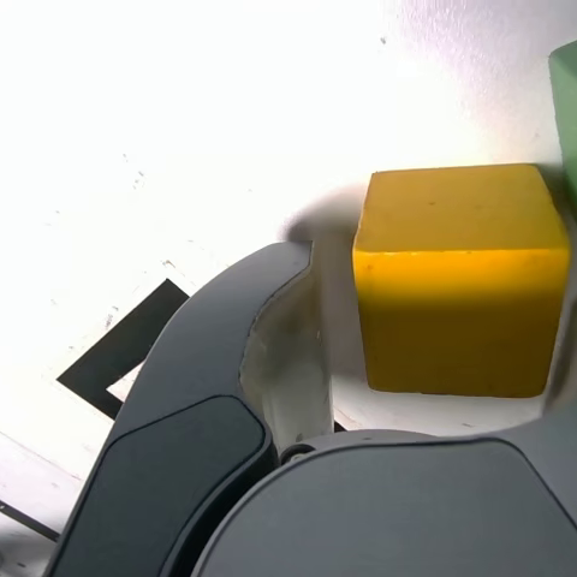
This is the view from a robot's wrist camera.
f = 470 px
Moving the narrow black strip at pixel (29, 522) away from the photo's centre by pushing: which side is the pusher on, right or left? right
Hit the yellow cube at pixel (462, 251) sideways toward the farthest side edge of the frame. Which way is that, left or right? left
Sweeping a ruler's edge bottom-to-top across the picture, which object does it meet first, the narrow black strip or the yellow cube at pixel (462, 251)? the narrow black strip
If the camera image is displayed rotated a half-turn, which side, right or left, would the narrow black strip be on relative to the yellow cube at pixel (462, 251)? right
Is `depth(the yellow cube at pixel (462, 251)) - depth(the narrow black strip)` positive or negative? negative
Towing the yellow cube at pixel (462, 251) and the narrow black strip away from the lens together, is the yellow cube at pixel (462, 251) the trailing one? yes
